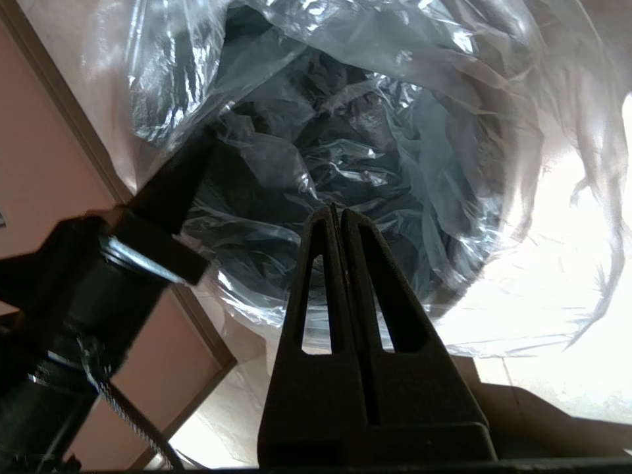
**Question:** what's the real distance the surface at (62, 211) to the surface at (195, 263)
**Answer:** 66.3 cm

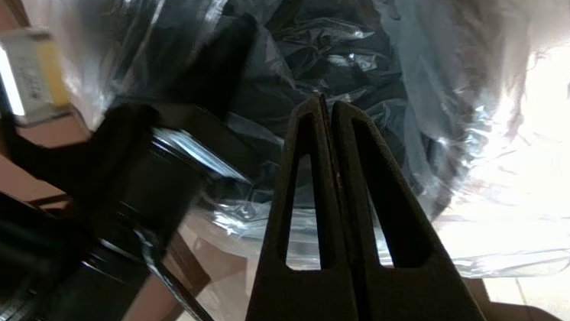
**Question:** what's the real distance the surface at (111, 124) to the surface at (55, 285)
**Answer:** 8.3 cm

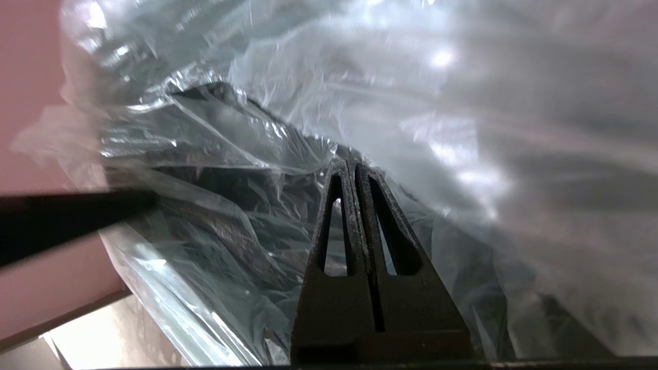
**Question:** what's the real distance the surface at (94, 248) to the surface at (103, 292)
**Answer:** 10.4 cm

